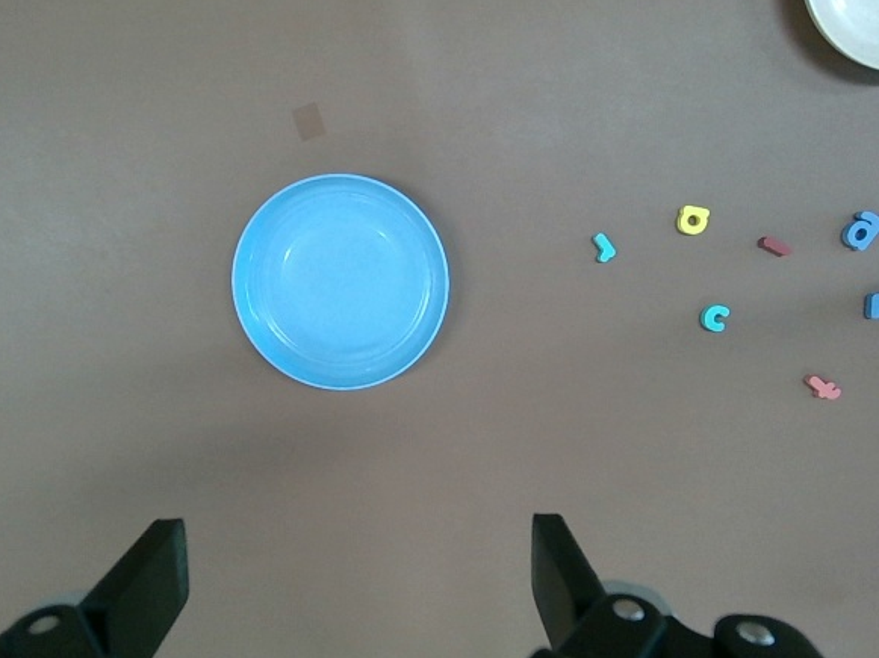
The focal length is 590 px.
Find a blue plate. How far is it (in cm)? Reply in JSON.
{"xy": [342, 282], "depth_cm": 55.3}
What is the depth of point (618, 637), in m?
0.097
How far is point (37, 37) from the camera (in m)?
0.528
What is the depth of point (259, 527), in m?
0.599
